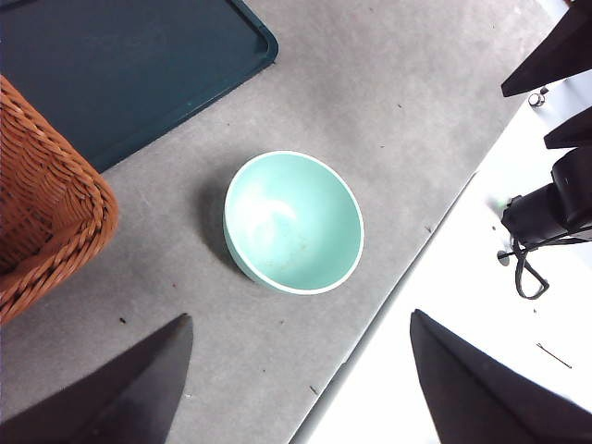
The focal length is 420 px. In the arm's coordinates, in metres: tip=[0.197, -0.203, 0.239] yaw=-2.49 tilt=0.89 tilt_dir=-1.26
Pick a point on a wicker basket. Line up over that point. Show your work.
Wicker basket: pixel (58, 207)
Going straight down, the gripper lands at: (191, 390)
Offset right in the picture ≈ -0.104 m
Offset up in the picture ≈ 0.106 m
Picture right, in the arm's axes = (cos(yaw), sin(yaw)) = (cos(-2.49), sin(-2.49)) = (-0.795, -0.606)
Picture up, in the arm's axes = (-sin(yaw), cos(yaw)) = (0.606, -0.795)
Move = offset right × picture right + offset up × picture up = -0.104 × (-0.795, -0.606) + 0.106 × (0.606, -0.795) = (0.147, -0.021) m
New position = tip + move = (0.197, -0.203) + (0.147, -0.021) = (0.344, -0.224) m
Length of the move = √(0.147² + (-0.021)²) = 0.148 m
Lined up to begin with (within 0.02 m)? 0.148 ≥ 0.02, so no
